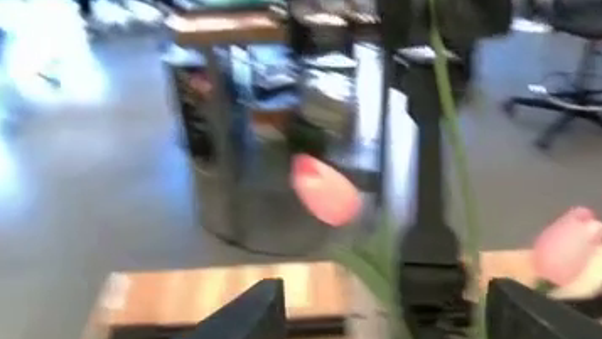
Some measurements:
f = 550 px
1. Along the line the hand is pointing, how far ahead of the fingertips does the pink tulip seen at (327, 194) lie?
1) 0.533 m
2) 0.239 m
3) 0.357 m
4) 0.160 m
2
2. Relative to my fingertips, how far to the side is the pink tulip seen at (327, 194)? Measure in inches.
0.6 in to the left
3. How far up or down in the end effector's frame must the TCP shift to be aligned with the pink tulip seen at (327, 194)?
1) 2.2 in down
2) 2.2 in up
1
